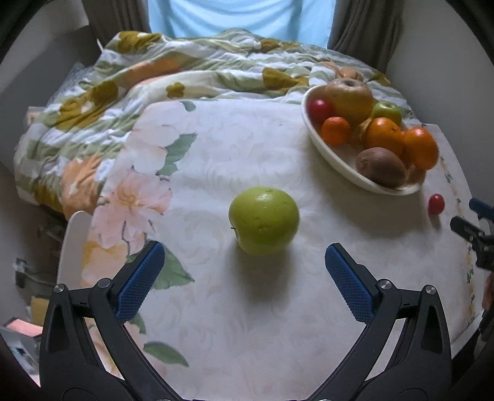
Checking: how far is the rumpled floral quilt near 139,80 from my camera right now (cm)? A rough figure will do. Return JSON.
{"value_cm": 58}
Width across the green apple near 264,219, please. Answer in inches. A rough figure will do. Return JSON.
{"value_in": 2}
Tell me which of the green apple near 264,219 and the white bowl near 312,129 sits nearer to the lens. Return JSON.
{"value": "green apple"}
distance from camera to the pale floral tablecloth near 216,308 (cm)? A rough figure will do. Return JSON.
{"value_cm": 13}
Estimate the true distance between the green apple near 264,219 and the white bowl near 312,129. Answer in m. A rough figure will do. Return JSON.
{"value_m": 0.12}
